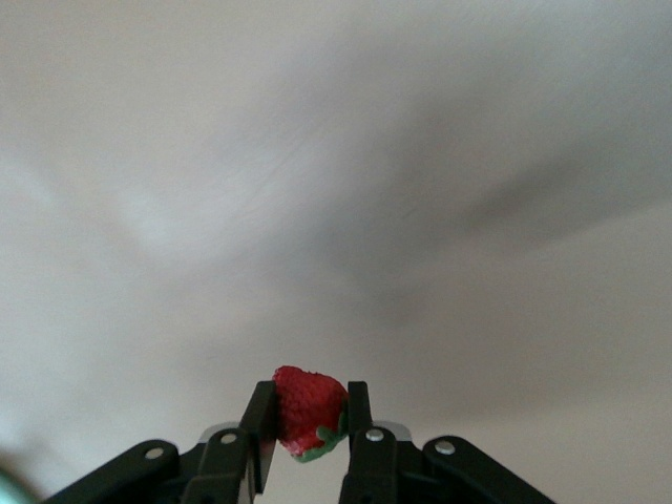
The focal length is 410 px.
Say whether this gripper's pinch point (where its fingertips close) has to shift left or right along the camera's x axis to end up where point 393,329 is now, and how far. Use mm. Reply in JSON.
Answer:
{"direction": "right", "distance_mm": 48}

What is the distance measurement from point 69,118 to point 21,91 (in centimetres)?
4.2

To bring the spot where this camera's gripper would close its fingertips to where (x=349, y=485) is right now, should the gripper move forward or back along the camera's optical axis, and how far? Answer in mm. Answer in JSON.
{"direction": "back", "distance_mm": 75}

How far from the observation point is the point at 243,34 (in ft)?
0.711

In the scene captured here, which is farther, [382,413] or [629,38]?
[382,413]

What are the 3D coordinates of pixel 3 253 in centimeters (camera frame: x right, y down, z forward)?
(-32.7, 0.0, 39.2)

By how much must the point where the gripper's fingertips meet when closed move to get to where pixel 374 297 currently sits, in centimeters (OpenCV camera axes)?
(3.5, -3.0, 10.8)

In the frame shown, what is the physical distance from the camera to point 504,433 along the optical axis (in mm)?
289

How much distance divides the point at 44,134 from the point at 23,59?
51 millimetres

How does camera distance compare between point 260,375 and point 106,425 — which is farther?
point 106,425

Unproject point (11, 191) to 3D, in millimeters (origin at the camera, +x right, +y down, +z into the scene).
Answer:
(-282, -53, 346)

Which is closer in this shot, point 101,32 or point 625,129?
point 625,129

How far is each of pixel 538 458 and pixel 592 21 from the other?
275 mm

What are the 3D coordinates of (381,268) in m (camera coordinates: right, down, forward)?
(0.027, 0.009, 0.258)

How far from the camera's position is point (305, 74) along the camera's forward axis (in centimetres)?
21.6

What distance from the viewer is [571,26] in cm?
17.0

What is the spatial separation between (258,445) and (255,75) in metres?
0.190

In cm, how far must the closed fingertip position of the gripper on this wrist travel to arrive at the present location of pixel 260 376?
20.0

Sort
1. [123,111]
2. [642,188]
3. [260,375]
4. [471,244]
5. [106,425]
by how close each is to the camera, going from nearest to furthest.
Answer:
1. [642,188]
2. [471,244]
3. [123,111]
4. [260,375]
5. [106,425]

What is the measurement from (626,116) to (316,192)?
15.9 centimetres

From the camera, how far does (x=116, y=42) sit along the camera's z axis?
245mm

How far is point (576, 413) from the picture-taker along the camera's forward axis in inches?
10.26

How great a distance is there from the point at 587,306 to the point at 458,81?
0.142 meters

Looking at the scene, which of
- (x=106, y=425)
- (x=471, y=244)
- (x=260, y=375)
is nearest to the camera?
(x=471, y=244)

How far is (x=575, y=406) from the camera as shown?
0.258 meters

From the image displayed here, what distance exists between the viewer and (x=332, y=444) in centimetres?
14.8

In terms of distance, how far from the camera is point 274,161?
24.8 cm
